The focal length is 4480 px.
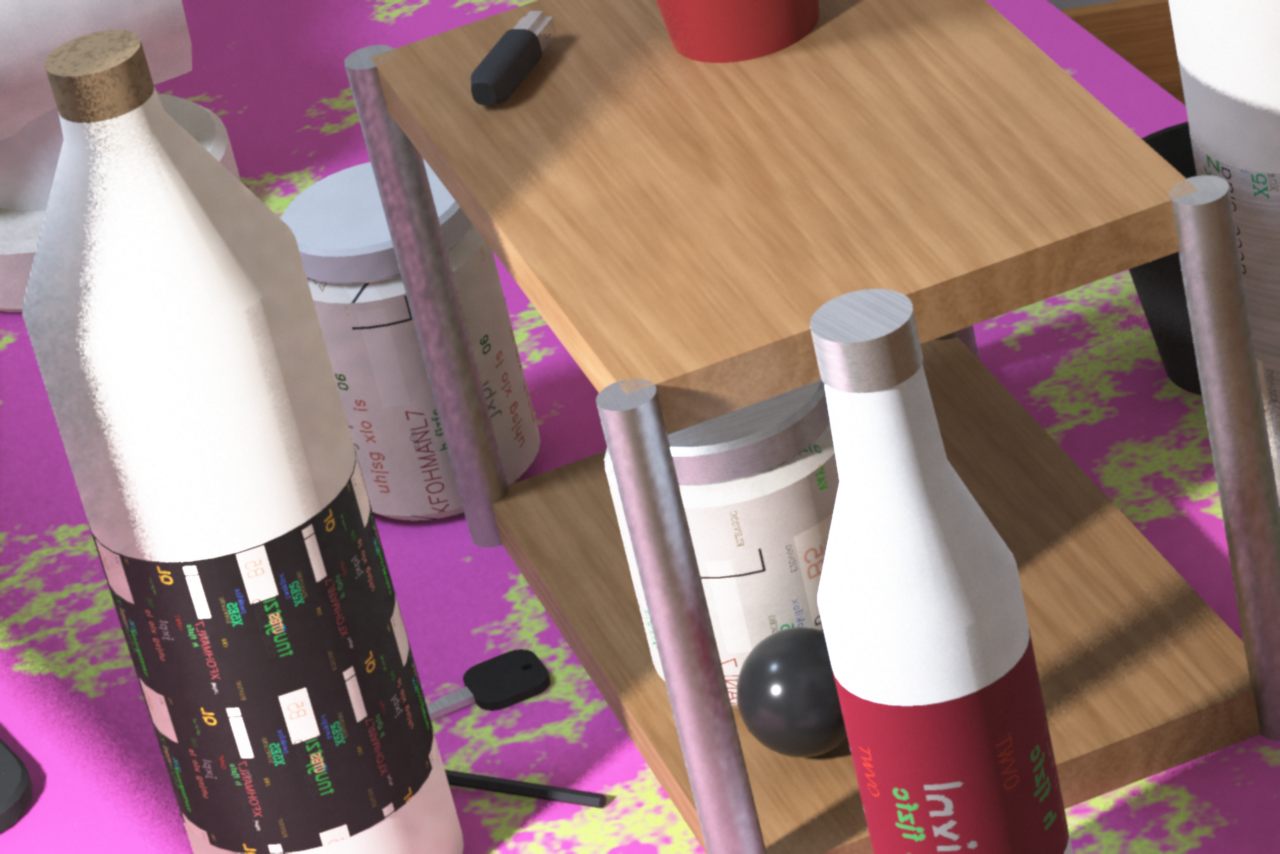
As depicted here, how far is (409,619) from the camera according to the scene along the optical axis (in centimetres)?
163.5

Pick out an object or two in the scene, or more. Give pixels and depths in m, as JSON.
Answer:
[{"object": "plug", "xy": [512, 59], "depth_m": 1.520}, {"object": "ball", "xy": [791, 694], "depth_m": 1.450}]

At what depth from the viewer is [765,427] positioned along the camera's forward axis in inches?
57.32

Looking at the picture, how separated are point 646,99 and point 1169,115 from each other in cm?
41.0

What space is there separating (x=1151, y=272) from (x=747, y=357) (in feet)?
1.068

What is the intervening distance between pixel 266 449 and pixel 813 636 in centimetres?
19.9

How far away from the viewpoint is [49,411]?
1829 mm

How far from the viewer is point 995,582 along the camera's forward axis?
4.305ft

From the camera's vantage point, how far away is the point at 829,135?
57.07 inches

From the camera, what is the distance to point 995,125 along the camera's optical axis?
143.2 centimetres

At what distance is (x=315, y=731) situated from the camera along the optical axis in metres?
1.431

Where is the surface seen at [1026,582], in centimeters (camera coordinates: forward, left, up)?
(153.9, -13.3, -5.3)

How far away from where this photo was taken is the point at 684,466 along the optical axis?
145.7cm

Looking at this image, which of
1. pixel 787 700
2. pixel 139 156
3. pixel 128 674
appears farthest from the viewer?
pixel 128 674

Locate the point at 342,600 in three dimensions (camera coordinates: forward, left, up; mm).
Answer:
(1420, 94, -55)

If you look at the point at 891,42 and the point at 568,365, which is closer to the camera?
the point at 891,42

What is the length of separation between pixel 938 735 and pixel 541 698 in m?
0.279

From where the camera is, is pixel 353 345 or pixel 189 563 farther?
pixel 353 345
